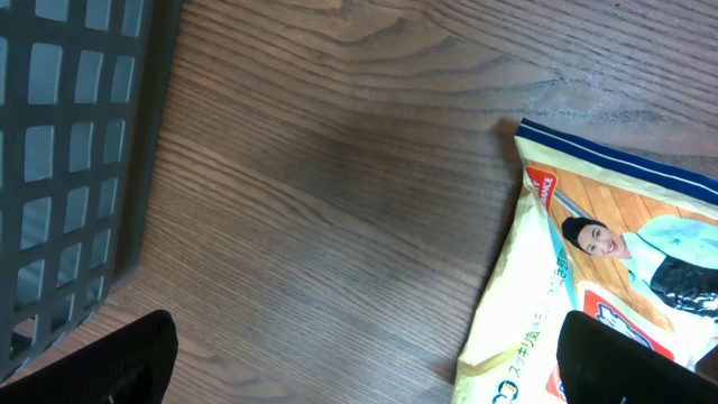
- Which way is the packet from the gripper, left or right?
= right
